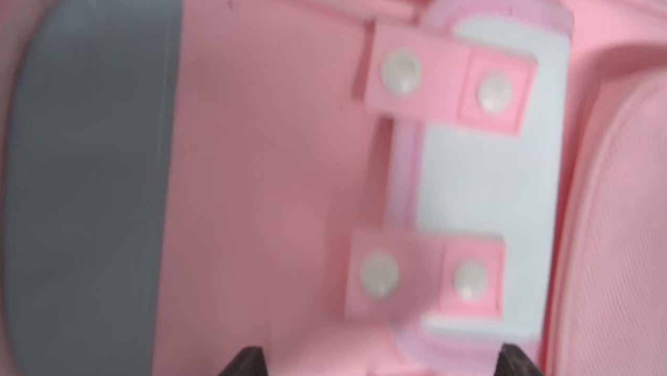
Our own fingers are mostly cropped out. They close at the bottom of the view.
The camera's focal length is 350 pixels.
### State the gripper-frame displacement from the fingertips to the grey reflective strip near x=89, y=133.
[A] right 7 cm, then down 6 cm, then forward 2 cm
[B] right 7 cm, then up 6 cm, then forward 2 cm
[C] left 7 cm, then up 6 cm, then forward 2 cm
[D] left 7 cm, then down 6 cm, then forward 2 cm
[C] left 7 cm, then up 6 cm, then forward 2 cm

